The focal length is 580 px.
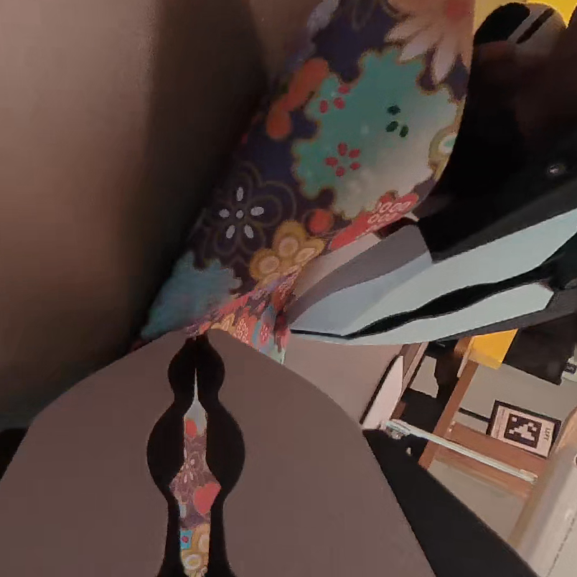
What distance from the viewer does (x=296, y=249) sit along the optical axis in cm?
12.4

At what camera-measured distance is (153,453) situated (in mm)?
87

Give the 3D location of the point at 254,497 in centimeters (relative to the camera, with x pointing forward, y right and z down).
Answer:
(7.9, -0.5, 3.0)

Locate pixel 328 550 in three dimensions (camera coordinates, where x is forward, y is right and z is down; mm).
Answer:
(73, 5, 35)

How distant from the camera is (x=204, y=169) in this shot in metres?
0.132

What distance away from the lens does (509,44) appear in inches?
9.28

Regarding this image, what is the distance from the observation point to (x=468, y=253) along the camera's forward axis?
183mm

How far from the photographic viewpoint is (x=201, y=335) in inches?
4.88

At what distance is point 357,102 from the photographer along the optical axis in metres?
0.116

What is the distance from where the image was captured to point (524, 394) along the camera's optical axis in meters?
3.476

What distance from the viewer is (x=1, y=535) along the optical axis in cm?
6.8
